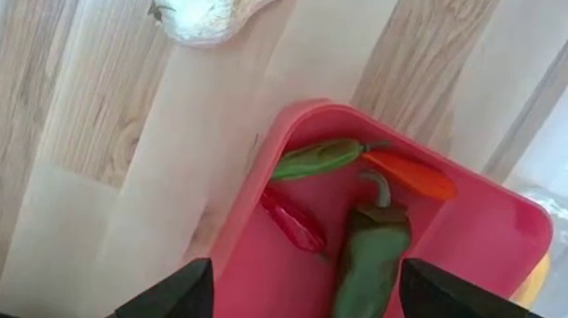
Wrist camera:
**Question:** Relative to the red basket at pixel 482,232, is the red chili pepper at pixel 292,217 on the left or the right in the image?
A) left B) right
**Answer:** A) left

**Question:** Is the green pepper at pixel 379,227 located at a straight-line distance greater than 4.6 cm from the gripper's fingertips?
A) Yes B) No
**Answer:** A) Yes

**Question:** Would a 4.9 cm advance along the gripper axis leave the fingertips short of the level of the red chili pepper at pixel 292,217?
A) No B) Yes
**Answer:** B) Yes

